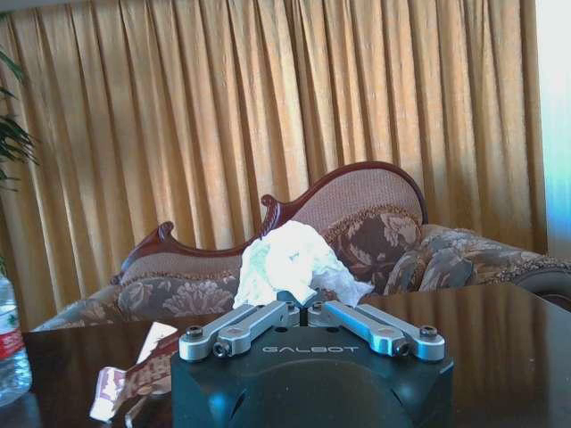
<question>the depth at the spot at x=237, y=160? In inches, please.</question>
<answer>91.7</answer>
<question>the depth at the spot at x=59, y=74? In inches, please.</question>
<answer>90.5</answer>
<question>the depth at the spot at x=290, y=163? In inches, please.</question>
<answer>90.7</answer>
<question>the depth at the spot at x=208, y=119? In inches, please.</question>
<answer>90.7</answer>
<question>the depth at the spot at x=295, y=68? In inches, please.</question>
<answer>88.0</answer>
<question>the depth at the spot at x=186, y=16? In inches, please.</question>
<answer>88.2</answer>
